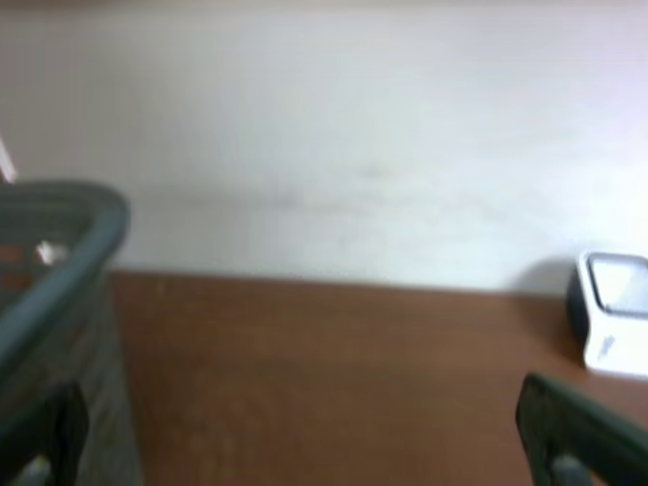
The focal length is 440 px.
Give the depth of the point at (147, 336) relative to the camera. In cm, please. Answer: 54.9 centimeters from the camera.
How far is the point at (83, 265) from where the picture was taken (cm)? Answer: 19.6 centimeters, roughly.
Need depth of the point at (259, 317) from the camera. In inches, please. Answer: 22.9 inches.
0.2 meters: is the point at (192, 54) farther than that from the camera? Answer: yes
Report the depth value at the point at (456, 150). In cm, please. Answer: Estimated at 52.7 centimeters.
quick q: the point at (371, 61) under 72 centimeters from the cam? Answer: yes
